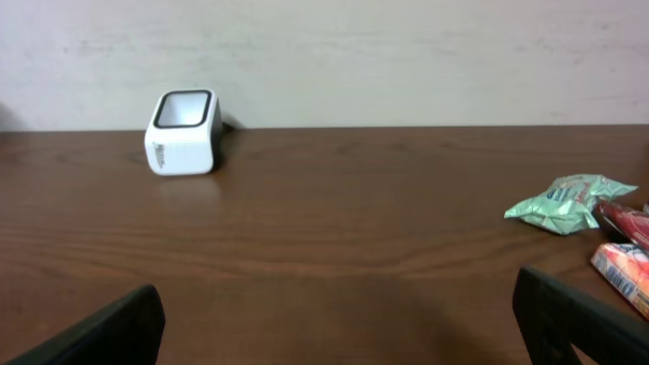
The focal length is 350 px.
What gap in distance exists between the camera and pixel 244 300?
304 mm

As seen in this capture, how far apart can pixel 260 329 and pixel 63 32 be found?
54.9 cm

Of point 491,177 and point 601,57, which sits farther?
point 601,57

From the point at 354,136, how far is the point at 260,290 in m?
0.341

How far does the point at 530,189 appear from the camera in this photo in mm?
438

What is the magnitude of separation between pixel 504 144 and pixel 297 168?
33.2cm

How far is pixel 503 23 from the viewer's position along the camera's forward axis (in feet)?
1.639

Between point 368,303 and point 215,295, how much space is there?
13.5cm

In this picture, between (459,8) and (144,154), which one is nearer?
(459,8)

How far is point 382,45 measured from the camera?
0.519 m

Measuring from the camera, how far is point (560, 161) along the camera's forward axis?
0.494m

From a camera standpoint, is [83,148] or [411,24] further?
[83,148]

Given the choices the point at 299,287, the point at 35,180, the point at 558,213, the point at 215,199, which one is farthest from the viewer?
the point at 35,180

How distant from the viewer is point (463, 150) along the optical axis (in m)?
0.534

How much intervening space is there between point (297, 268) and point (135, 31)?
44.5cm

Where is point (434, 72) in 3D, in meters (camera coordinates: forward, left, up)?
(0.541, -0.173, 0.172)

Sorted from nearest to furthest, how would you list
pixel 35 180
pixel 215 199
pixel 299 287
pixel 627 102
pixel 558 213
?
1. pixel 299 287
2. pixel 558 213
3. pixel 215 199
4. pixel 35 180
5. pixel 627 102

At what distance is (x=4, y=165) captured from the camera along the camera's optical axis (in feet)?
1.718

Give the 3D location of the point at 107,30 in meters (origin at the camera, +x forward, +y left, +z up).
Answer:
(0.522, 0.327, 0.229)

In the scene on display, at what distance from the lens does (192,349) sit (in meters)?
0.265

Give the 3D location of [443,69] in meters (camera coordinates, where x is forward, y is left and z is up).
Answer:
(0.537, -0.186, 0.176)

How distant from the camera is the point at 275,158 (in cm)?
52.7

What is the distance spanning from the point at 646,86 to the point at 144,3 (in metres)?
0.782
